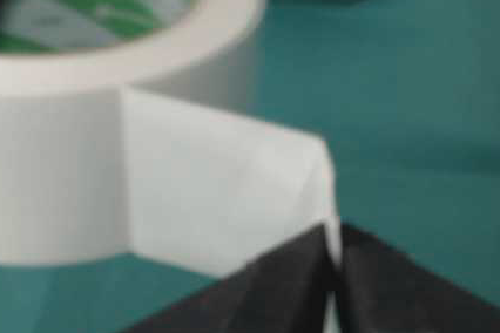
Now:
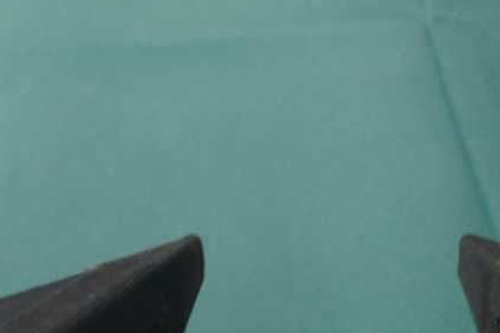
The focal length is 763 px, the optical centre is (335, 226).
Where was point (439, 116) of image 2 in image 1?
out of view
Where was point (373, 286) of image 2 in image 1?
out of view
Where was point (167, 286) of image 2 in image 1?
on the gripper
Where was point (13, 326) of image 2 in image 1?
on the gripper
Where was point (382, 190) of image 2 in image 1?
out of view
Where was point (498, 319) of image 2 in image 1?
on the gripper
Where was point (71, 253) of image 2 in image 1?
out of view
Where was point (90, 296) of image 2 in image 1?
on the gripper
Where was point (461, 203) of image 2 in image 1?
out of view
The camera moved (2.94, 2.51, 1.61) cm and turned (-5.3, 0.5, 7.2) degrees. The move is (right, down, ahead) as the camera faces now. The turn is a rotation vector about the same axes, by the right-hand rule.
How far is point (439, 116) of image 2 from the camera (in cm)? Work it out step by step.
In image 1: out of view, so can't triangulate
Estimated depth ≈ 35.3 cm
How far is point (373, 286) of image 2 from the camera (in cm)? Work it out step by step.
In image 1: out of view, so can't triangulate
Estimated depth ≈ 30.0 cm
